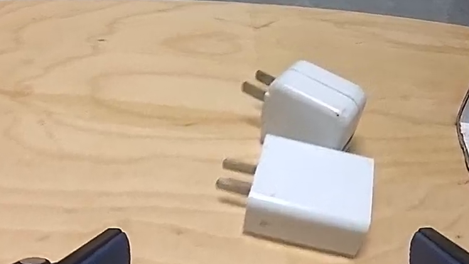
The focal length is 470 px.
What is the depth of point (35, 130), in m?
0.227
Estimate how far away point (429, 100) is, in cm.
29.0
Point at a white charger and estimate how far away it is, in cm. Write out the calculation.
Location: (306, 195)
Endpoints: (284, 241), (307, 144)
Size in pixels = sqrt((307 - 284)^2 + (241 - 144)^2) = 100 px
True size: about 4.4 cm
Distance = focal length * true size / size in pixels = 470 * 4.4 / 100 = 20.7 cm
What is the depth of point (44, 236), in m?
0.185
